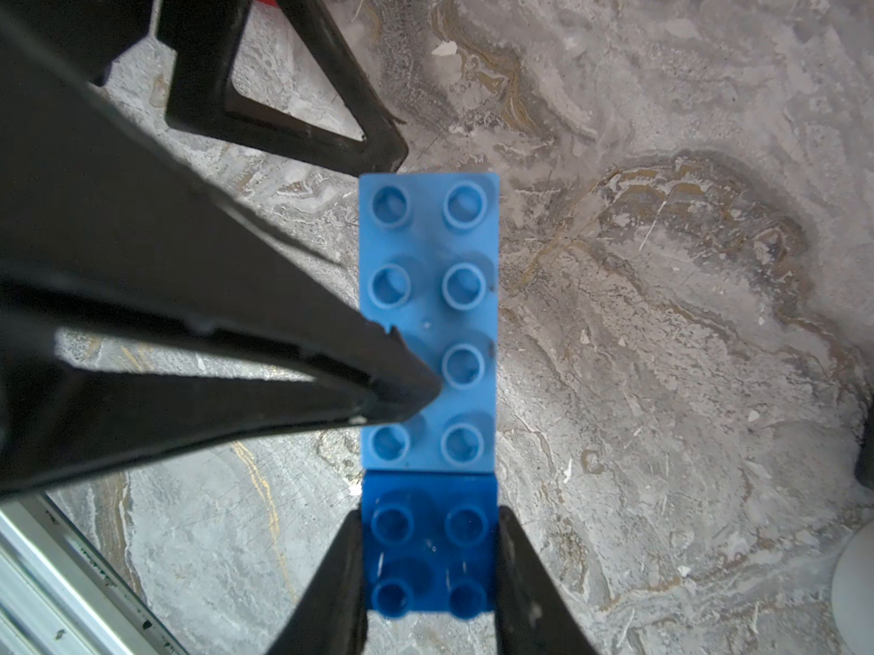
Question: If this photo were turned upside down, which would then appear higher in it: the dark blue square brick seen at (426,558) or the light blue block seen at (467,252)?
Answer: the dark blue square brick

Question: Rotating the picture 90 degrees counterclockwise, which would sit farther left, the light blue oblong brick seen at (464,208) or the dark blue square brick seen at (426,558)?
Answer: the light blue oblong brick

